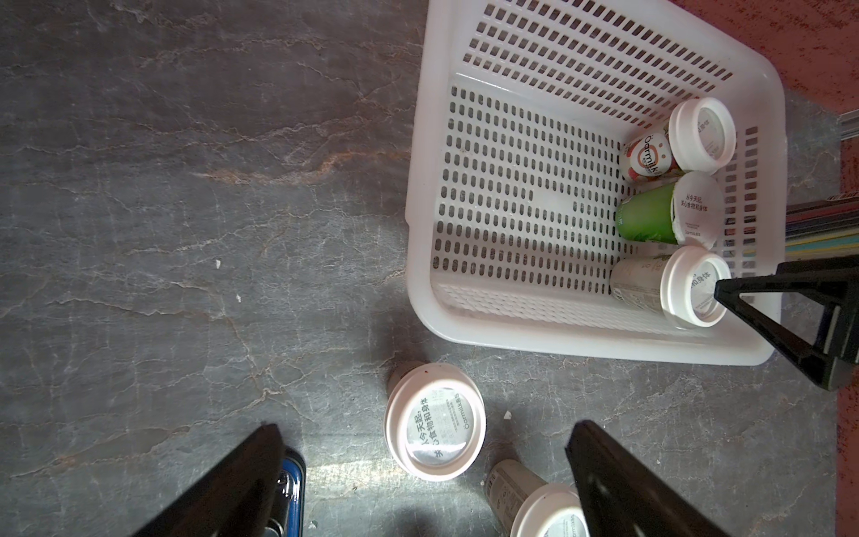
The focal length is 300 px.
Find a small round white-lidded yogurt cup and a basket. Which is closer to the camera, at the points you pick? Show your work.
Small round white-lidded yogurt cup: pixel (436, 412), depth ~ 21.3 cm
Basket: pixel (547, 79), depth ~ 30.0 cm
Depths: 21.3 < 30.0
Answer: small round white-lidded yogurt cup
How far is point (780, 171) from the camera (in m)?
0.28
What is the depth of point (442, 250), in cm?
28.3
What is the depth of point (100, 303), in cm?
21.2
